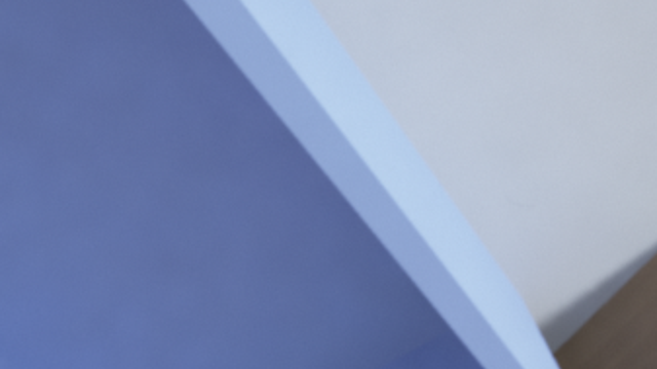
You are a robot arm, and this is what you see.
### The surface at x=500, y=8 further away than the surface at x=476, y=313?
Yep.

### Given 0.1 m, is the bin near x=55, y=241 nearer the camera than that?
Nope.

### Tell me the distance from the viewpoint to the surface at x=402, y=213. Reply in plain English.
Somewhere near 0.124 m.

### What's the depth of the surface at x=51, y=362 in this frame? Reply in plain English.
I'd estimate 0.237 m.

